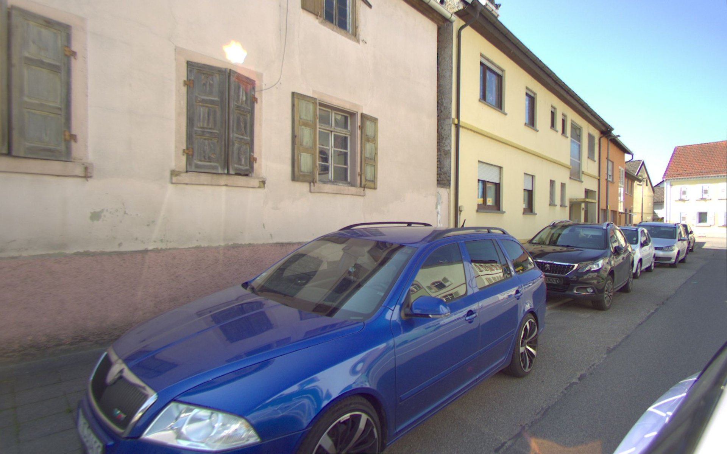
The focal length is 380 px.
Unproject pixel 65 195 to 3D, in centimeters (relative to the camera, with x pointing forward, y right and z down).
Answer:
(398, -311, -28)

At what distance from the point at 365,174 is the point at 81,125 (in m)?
4.48

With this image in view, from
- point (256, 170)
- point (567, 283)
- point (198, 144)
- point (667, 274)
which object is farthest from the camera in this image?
point (667, 274)

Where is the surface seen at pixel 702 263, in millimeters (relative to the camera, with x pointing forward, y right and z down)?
(14808, 13543, 1550)

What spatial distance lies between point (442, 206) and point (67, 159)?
7516 millimetres

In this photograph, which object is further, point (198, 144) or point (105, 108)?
point (198, 144)

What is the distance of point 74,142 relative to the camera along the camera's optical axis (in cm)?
400

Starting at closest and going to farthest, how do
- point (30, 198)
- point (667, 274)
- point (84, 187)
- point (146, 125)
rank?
1. point (30, 198)
2. point (84, 187)
3. point (146, 125)
4. point (667, 274)

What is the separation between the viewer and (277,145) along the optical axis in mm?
5860

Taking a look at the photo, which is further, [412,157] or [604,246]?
[412,157]

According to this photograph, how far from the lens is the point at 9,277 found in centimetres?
361

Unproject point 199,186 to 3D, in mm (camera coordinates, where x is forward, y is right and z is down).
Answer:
(4998, -2118, -464)

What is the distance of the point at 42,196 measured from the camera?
3.84m

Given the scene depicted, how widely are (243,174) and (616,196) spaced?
26742 millimetres

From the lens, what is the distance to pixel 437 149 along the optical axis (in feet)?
30.3

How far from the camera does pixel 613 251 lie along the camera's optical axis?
22.8 ft

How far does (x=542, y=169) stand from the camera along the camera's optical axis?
14.4 m

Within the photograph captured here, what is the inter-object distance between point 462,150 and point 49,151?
8540mm

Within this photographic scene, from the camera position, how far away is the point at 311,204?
6.36 m

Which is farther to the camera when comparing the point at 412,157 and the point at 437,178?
the point at 437,178

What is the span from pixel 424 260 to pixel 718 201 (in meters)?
57.7

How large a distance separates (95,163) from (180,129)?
1035mm

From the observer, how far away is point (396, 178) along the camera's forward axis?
803 centimetres
